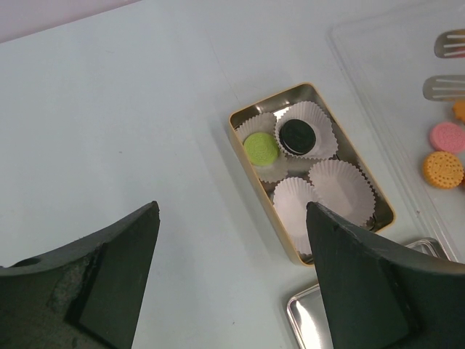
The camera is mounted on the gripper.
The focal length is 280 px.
The gold-rimmed rectangular metal tin near <302, 92>, the green cookie: which is nearer to the fingertips?
The green cookie.
